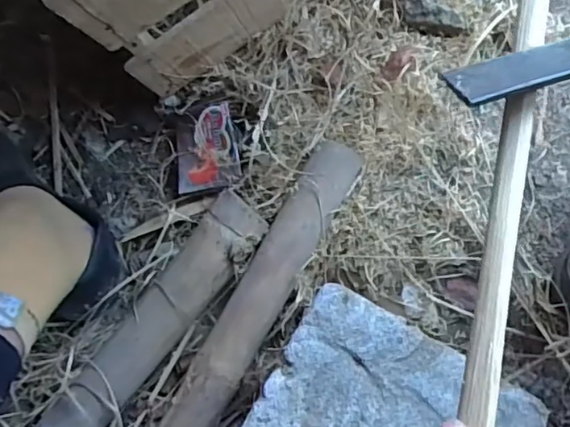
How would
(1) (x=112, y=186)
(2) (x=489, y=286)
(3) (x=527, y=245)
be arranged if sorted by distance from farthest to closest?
(1) (x=112, y=186) → (3) (x=527, y=245) → (2) (x=489, y=286)

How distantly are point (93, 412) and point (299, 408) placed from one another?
202mm

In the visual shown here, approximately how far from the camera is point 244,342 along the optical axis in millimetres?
506

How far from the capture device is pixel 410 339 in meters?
0.424

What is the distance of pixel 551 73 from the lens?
0.844 feet

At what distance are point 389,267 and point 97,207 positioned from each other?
12.22 inches

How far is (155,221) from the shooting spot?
1.880 feet

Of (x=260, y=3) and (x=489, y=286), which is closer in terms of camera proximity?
(x=489, y=286)

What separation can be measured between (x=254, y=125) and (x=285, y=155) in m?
0.041

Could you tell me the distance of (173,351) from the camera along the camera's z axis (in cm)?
54.0

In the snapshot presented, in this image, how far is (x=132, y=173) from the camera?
1.975 feet

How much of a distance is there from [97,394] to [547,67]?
0.447 metres

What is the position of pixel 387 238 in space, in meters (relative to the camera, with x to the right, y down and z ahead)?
(0.097, 0.023, 0.531)

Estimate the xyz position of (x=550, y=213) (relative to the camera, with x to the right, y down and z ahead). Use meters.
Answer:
(0.243, 0.000, 0.506)

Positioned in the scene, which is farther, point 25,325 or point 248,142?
point 248,142

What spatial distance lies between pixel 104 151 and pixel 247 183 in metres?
0.169

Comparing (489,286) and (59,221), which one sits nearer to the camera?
(489,286)

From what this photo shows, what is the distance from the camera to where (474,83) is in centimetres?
26.2

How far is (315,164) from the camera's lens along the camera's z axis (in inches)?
20.09

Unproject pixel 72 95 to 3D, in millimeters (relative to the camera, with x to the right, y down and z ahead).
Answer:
(-220, -122, 599)

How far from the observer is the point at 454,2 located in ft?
1.678

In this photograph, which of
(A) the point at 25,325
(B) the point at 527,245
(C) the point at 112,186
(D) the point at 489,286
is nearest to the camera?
(D) the point at 489,286

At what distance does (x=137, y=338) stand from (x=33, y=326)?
0.097 metres
